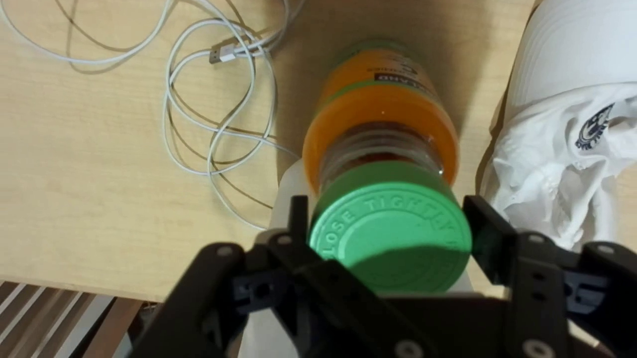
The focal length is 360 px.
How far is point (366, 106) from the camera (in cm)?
17.7
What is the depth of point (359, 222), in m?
0.141
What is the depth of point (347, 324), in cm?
7.8
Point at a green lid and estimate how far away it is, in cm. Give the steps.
Pixel: (390, 226)
Opposite edges: (330, 184), (463, 269)
Span in the image = √((463 - 330)² + (269 - 184)²) = 158 px
True span ≈ 6.5 cm
Depth = focal length × true span / span in the image = 360 × 6.5 / 158 = 14.8 cm
